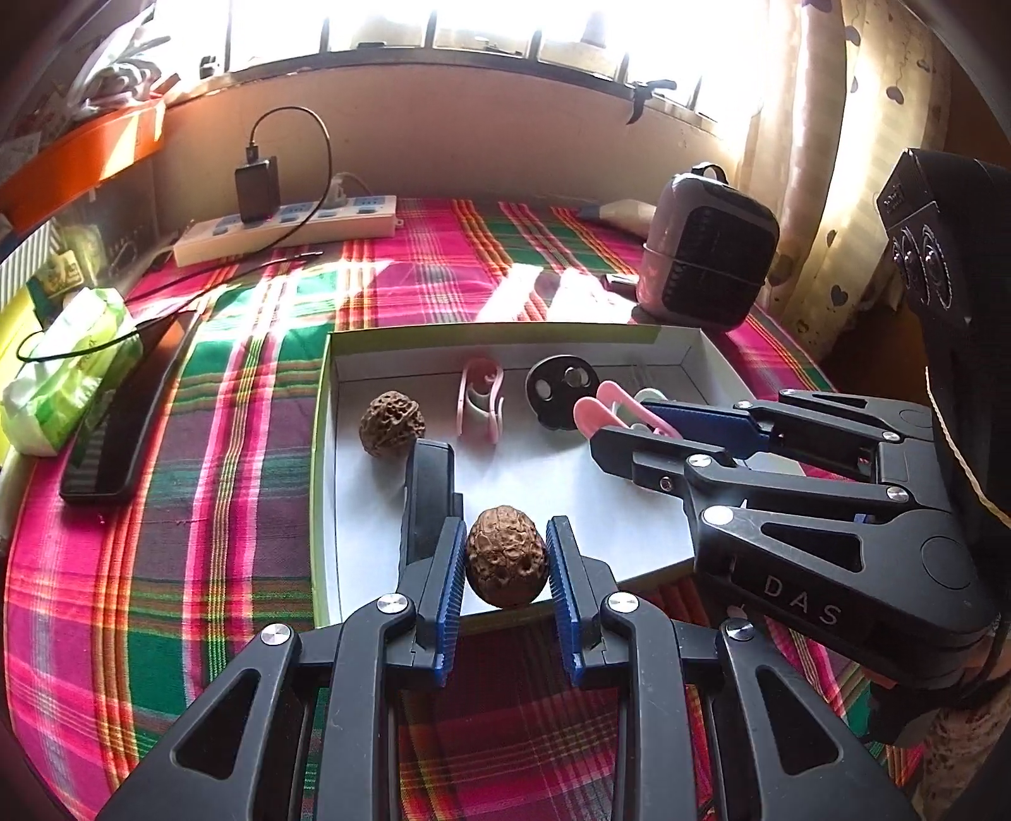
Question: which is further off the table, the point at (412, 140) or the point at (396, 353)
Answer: It's the point at (412, 140).

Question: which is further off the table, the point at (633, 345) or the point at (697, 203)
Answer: The point at (697, 203) is higher.

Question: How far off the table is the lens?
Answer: The camera is at 155 mm.

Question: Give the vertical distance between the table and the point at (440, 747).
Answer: It's 0 mm up.

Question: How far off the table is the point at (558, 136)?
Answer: It's 105 mm up.

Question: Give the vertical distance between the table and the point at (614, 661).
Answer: Its height is 80 mm.

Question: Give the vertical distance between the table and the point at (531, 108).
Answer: Its height is 140 mm.

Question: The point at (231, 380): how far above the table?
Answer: It's 0 mm up.

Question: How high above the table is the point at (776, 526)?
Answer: Its height is 97 mm.

